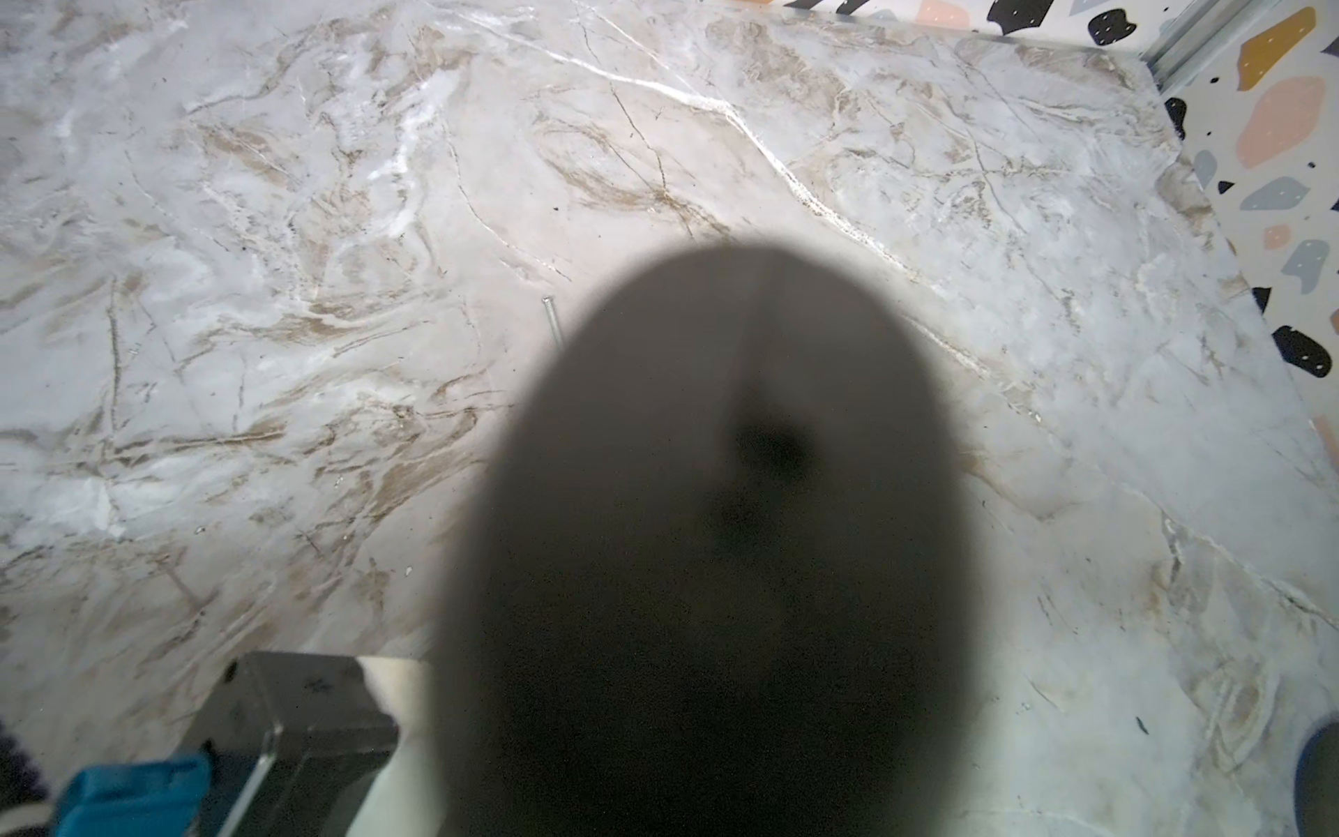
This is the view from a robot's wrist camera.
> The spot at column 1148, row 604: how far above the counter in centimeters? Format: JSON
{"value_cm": 0.0}
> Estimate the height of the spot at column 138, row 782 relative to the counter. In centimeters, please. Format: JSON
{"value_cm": 15.8}
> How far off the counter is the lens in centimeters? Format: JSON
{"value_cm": 26.1}
